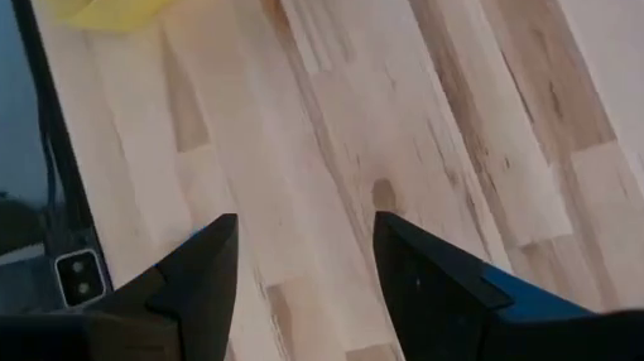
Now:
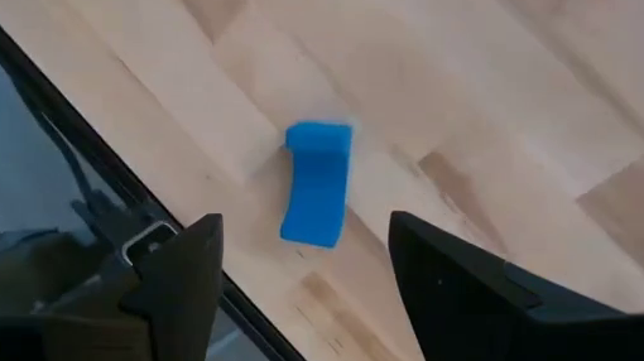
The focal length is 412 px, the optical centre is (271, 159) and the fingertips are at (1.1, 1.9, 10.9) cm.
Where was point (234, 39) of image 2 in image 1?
[192, 159]
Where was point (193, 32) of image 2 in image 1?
[169, 140]
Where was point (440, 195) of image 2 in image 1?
[271, 314]
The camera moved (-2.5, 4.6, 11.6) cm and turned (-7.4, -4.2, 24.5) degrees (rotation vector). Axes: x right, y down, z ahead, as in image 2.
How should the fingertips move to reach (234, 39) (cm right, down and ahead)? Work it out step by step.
Same point in image 1: (192, 159)
Lens distortion: small
With the camera's turn undone = (192, 159) rotated by (7.4, 4.2, -24.5) degrees = (218, 134)
Disparity in y = 134 − 39 = 95 px
Pixels from centre = 134 − 159 = -25 px
Depth = (focal length × move down − pixels from centre × move ahead) / disparity = (412 × 4.6 − (-25) × 11.6) / 95 = (1895.2 − (-290)) / 95 = 2185.2 / 95 = 23.0 cm
Right of the camera = (x − centre x) × depth / focal length = (234 − 271) × 23.0 / 412 = -2.1 cm
Down from the camera = (y − centre y) × depth / focal length = (39 − 159) × 23.0 / 412 = -6.7 cm
Offset = (right, down, depth) − fingertips = (-2.1, -6.7, 23.0) − (1.1, 1.9, 10.9) = (-3.2, -8.6, 12.1) cm
Is that point where the fingertips would close? no
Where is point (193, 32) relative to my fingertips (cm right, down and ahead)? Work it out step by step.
Same point in image 1: (169, 140)
Lens distortion: small
With the camera's turn undone = (169, 140) rotated by (7.4, 4.2, -24.5) degrees = (189, 126)
Disparity in y = 126 − 32 = 94 px
Pixels from centre = 126 − 159 = -33 px
Depth = (focal length × move down − pixels from centre × move ahead) / disparity = (412 × 4.6 − (-33) × 11.6) / 94 = (1895.2 − (-382.8)) / 94 = 2278 / 94 = 24.2 cm
Right of the camera = (x − centre x) × depth / focal length = (193 − 271) × 24.2 / 412 = -4.6 cm
Down from the camera = (y − centre y) × depth / focal length = (32 − 159) × 24.2 / 412 = -7.5 cm
Offset = (right, down, depth) − fingertips = (-4.6, -7.5, 24.2) − (1.1, 1.9, 10.9) = (-5.7, -9.4, 13.3) cm
Is that point where the fingertips would close? no
